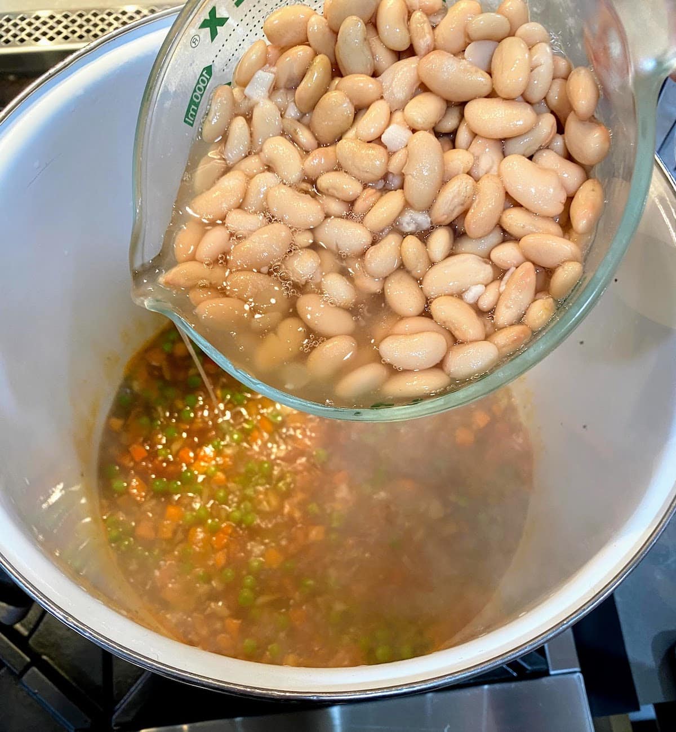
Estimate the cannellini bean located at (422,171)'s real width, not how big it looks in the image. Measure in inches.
0.4 in
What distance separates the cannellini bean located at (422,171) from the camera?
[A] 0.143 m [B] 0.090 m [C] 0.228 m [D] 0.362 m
C
